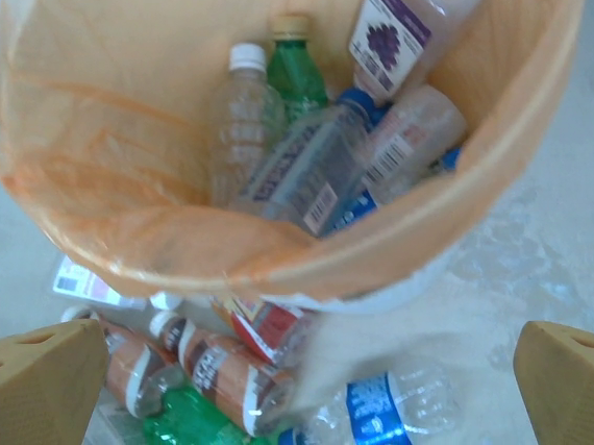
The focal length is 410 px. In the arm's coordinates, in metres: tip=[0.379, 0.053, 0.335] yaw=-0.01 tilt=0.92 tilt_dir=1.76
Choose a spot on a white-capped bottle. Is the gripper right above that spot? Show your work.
White-capped bottle: at (248, 117)
Spot straight below the gripper: (399, 368)
Error right in the picture ≈ -0.087 m
Error up in the picture ≈ 0.173 m
Picture right, in the arm's axes = (cos(yaw), sin(yaw)) = (cos(-0.01), sin(-0.01)) = (1.000, -0.010)
Picture up, in the arm's axes = (-sin(yaw), cos(yaw)) = (0.010, 1.000)
Move = error right * picture right + error up * picture up = -0.087 * (1.000, -0.010) + 0.173 * (0.010, 1.000) = (-0.085, 0.174) m
New position = tip + move = (0.379, 0.053) + (-0.085, 0.174) = (0.294, 0.227) m
Length of the move = sqrt((-0.085)^2 + 0.174^2) = 0.194 m
Lined up (within 0.02 m)? 0.194 >= 0.02, so no
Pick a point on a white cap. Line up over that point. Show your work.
White cap: at (245, 54)
Spot straight below the gripper: (399, 368)
Error right in the picture ≈ -0.091 m
Error up in the picture ≈ 0.231 m
Picture right, in the arm's axes = (cos(yaw), sin(yaw)) = (cos(-0.01), sin(-0.01)) = (1.000, -0.010)
Picture up, in the arm's axes = (-sin(yaw), cos(yaw)) = (0.010, 1.000)
Move = error right * picture right + error up * picture up = -0.091 * (1.000, -0.010) + 0.231 * (0.010, 1.000) = (-0.089, 0.232) m
New position = tip + move = (0.379, 0.053) + (-0.089, 0.232) = (0.290, 0.285) m
Length of the move = sqrt((-0.089)^2 + 0.232^2) = 0.248 m
Lined up to begin with (within 0.02 m)? 0.248 >= 0.02, so no
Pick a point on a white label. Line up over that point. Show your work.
White label: at (322, 207)
Spot straight below the gripper: (399, 368)
Error right in the picture ≈ -0.031 m
Error up in the picture ≈ 0.094 m
Picture right, in the arm's axes = (cos(yaw), sin(yaw)) = (cos(-0.01), sin(-0.01)) = (1.000, -0.010)
Picture up, in the arm's axes = (-sin(yaw), cos(yaw)) = (0.010, 1.000)
Move = error right * picture right + error up * picture up = -0.031 * (1.000, -0.010) + 0.094 * (0.010, 1.000) = (-0.030, 0.094) m
New position = tip + move = (0.379, 0.053) + (-0.030, 0.094) = (0.349, 0.147) m
Length of the move = sqrt((-0.030)^2 + 0.094^2) = 0.099 m
Lined up to begin with (within 0.02 m)? 0.099 >= 0.02, so no
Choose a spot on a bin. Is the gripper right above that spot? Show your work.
Bin: at (112, 39)
Spot straight below the gripper: (399, 368)
Error right in the picture ≈ -0.151 m
Error up in the picture ≈ 0.193 m
Picture right, in the arm's axes = (cos(yaw), sin(yaw)) = (cos(-0.01), sin(-0.01)) = (1.000, -0.010)
Picture up, in the arm's axes = (-sin(yaw), cos(yaw)) = (0.010, 1.000)
Move = error right * picture right + error up * picture up = -0.151 * (1.000, -0.010) + 0.193 * (0.010, 1.000) = (-0.149, 0.195) m
New position = tip + move = (0.379, 0.053) + (-0.149, 0.195) = (0.230, 0.248) m
Length of the move = sqrt((-0.149)^2 + 0.195^2) = 0.245 m
Lined up (within 0.02 m)? 0.245 >= 0.02, so no
